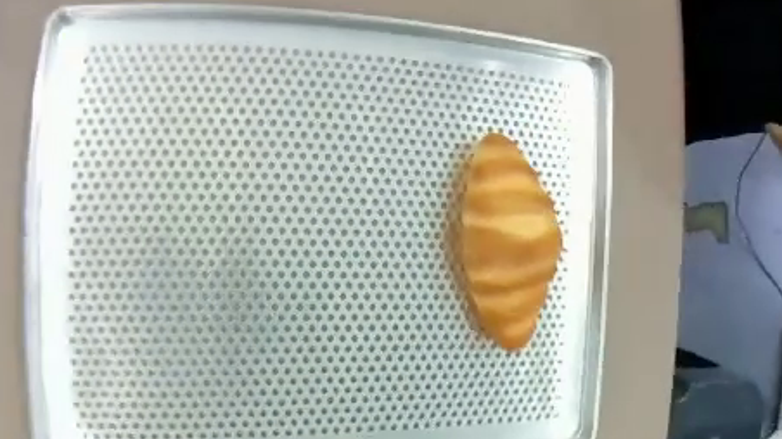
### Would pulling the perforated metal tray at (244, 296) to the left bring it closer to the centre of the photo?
no

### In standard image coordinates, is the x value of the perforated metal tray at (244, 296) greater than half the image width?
no

